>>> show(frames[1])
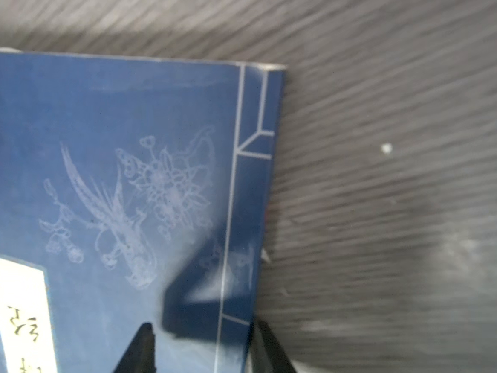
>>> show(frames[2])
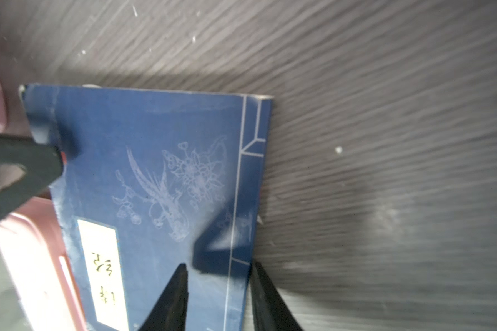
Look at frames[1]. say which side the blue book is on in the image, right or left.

left

